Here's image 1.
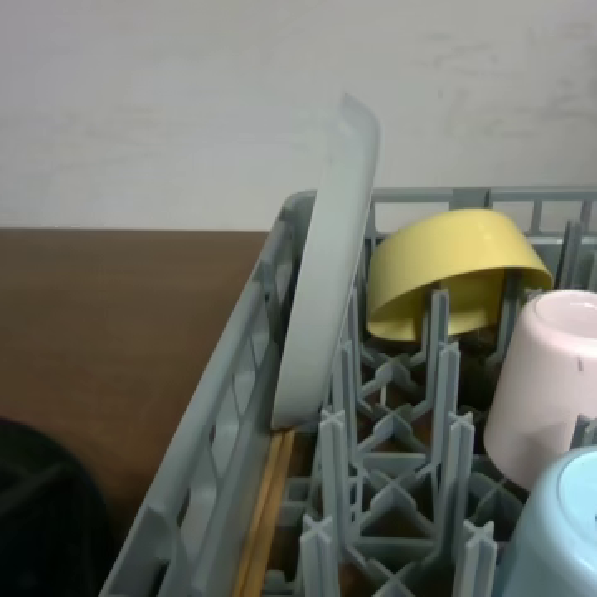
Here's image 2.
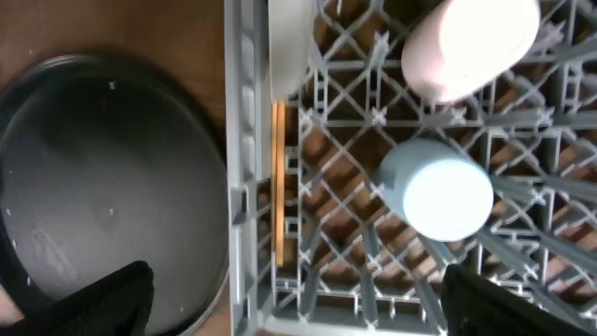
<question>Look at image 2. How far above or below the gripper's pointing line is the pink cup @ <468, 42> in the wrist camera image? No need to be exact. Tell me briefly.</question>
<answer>Around 6 centimetres up, I think.</answer>
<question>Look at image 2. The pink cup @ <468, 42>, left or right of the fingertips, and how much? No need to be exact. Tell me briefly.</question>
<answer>11 centimetres right or so.</answer>
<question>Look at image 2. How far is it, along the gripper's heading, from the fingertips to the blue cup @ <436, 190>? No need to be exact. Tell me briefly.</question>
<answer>Close to 11 centimetres.</answer>
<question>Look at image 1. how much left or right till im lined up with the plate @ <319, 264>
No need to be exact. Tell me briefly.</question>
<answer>Something like 1 centimetre left.</answer>
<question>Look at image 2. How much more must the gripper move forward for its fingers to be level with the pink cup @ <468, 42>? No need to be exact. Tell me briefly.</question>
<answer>13 centimetres or so.</answer>
